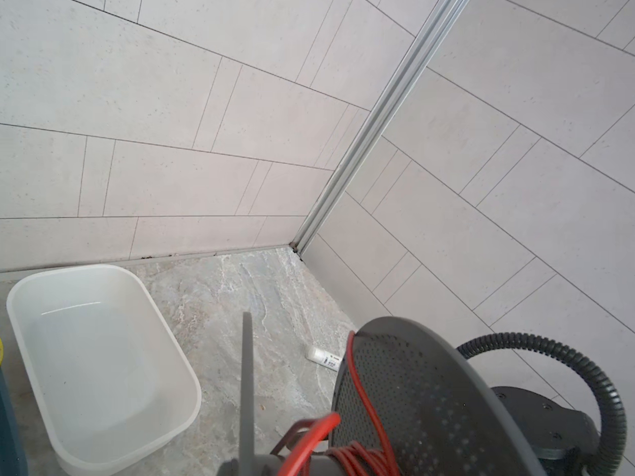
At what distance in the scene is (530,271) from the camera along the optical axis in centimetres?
67.6

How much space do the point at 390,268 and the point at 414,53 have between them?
0.396 m

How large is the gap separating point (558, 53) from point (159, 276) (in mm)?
714

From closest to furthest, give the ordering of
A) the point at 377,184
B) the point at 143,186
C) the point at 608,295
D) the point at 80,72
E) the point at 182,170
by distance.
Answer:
the point at 80,72 → the point at 143,186 → the point at 182,170 → the point at 608,295 → the point at 377,184

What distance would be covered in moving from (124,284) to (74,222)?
124mm

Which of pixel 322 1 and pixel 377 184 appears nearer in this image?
pixel 322 1

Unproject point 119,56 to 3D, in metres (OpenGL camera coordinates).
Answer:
(-0.232, 0.198, -0.382)

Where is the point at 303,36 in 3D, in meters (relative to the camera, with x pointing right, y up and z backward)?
(-0.029, 0.278, -0.556)

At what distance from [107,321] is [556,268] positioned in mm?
715

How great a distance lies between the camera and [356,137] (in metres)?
0.819

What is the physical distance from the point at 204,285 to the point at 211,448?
0.913 feet

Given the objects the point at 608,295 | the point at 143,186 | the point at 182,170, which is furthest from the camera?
the point at 608,295

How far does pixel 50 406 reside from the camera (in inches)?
12.14

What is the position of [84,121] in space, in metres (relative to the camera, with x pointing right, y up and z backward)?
(-0.290, 0.137, -0.390)

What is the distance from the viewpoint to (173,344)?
0.394m

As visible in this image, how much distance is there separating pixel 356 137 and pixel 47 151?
60.7 cm

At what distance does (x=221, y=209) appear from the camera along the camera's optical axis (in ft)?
2.173

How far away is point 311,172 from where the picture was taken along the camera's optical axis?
2.589ft

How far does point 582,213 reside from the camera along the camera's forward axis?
64.1 centimetres

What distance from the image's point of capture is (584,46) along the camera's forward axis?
0.644 meters

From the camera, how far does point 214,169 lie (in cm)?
58.8

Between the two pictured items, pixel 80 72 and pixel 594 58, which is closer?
pixel 80 72
